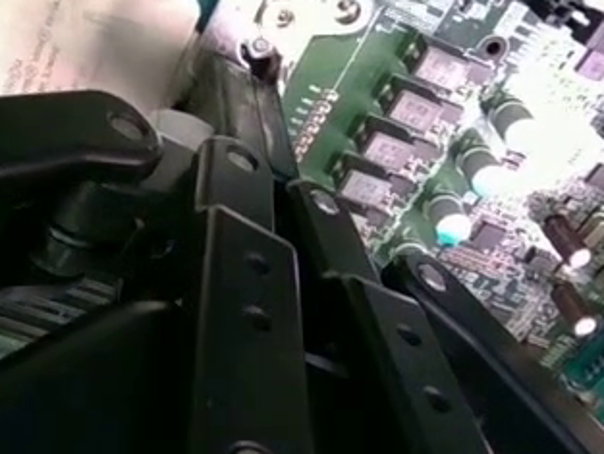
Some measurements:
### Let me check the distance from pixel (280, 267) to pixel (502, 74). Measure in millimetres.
91

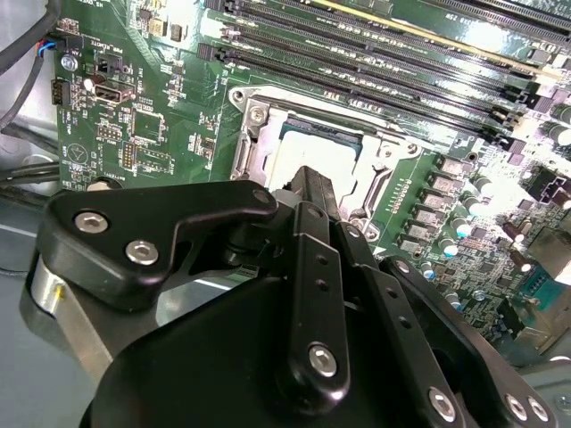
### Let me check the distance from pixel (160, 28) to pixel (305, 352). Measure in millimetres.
167

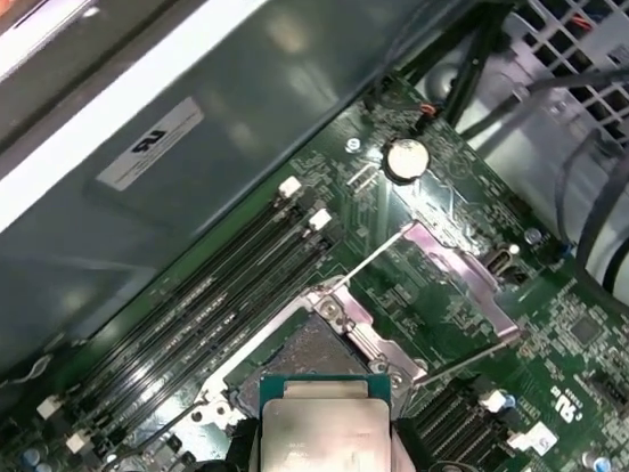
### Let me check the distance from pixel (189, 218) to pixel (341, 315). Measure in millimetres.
84

